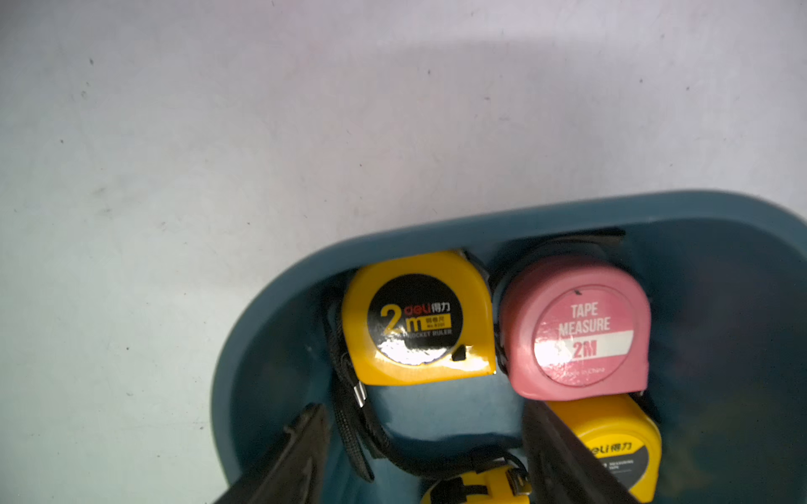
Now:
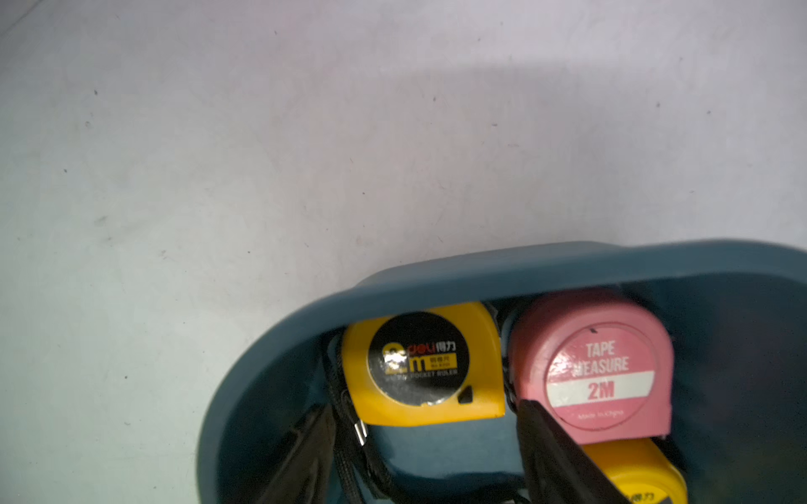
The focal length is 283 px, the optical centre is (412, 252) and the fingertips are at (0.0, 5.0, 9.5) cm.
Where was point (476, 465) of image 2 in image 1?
[468, 427]
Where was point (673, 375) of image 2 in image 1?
[650, 334]
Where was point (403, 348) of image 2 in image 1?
[400, 310]
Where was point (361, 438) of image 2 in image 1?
[360, 400]
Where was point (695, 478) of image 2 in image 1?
[669, 429]
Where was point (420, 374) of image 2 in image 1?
[416, 334]
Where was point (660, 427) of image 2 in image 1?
[637, 384]
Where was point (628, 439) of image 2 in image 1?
[608, 394]
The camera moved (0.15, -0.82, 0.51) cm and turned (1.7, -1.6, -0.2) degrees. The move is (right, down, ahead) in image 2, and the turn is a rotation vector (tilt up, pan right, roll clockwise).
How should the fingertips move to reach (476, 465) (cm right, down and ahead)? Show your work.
In image 1: (468, 427)
Lens distortion: small
With the camera's turn undone = (468, 427) rotated by (-1.7, 1.6, 0.2) degrees = (477, 440)
Parallax in y = 440 - 465 = -25 px
Pixels from centre = 440 - 252 = 188 px
Depth = (focal length * move down - pixels from centre * move ahead) / parallax = (283 * (-0.82) - 188 * 0.51) / (-25) = (-232.06 - 95.88) / (-25) = -327.94 / (-25) = 13.1 cm
Right of the camera ~ 2.9 cm
Down from the camera ~ 9.3 cm
From the fingertips = (right, down, depth) - fingertips = (2.9, 9.3, 13.1) - (0.0, 5.0, 9.5) = (2.9, 4.3, 3.6) cm
Would closing now pinch that exact spot? no
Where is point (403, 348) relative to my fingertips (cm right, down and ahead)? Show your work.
In image 1: (400, 310)
Lens distortion: small
With the camera's turn undone = (400, 310) rotated by (-1.7, 1.6, 0.2) degrees = (408, 319)
Parallax in y = 319 - 348 = -29 px
Pixels from centre = 319 - 252 = 67 px
Depth = (focal length * move down - pixels from centre * move ahead) / parallax = (283 * (-0.82) - 67 * 0.51) / (-29) = (-232.06 - 34.17) / (-29) = -266.23 / (-29) = 9.2 cm
Right of the camera ~ -0.3 cm
Down from the camera ~ 2.9 cm
From the fingertips = (right, down, depth) - fingertips = (-0.3, 2.9, 9.2) - (0.0, 5.0, 9.5) = (-0.3, -2.1, -0.3) cm
Would closing now pinch that exact spot? no
